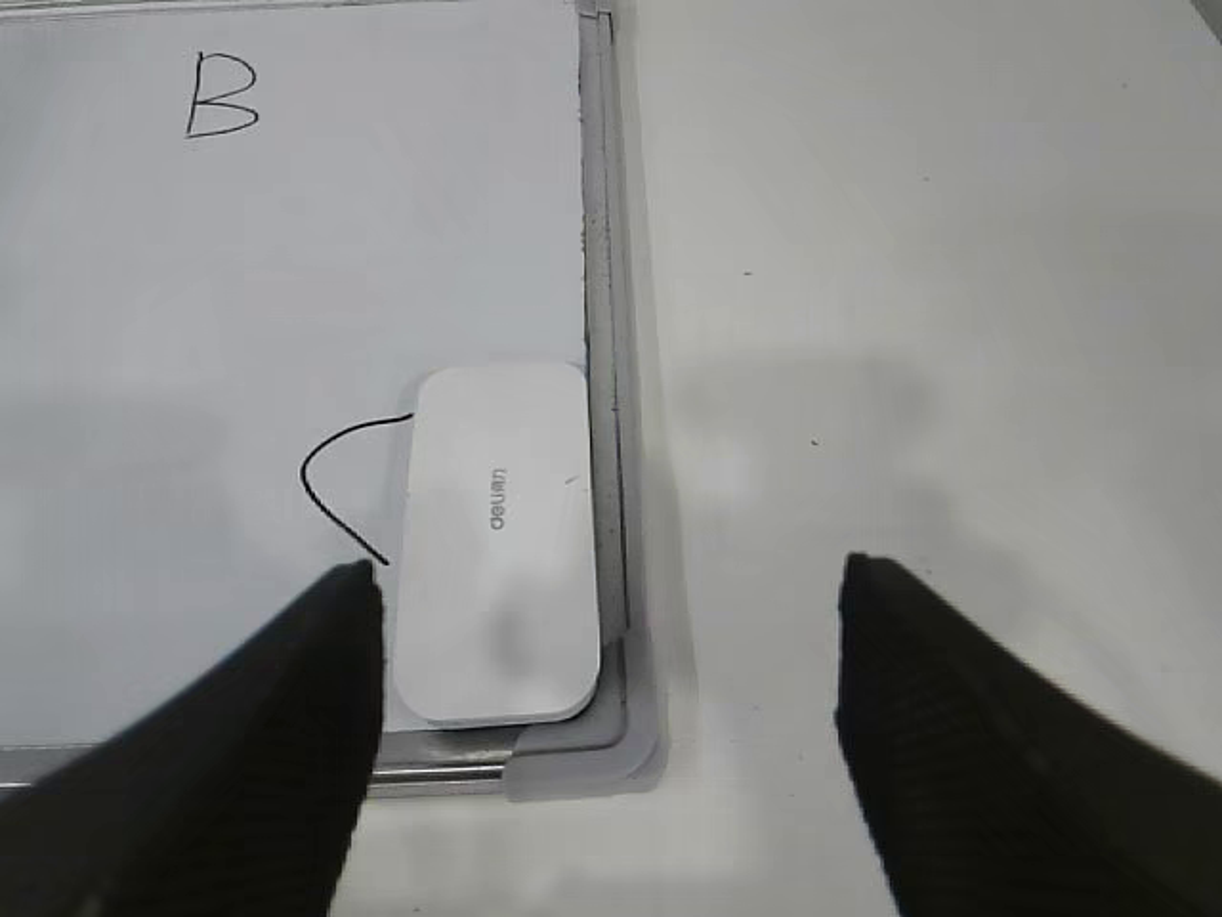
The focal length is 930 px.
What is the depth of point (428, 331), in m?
0.390
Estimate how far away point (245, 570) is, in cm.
32.8
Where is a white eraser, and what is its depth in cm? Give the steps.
Position in the image: (501, 543)
Edges: (399, 549), (594, 541)
Size in the image = √((594 - 399)² + (549 - 541)²) = 195 px
True size ≈ 6.2 cm
Depth = focal length · true size / size in the image = 930 · 6.2 / 195 = 29.6 cm
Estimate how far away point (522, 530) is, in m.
0.296
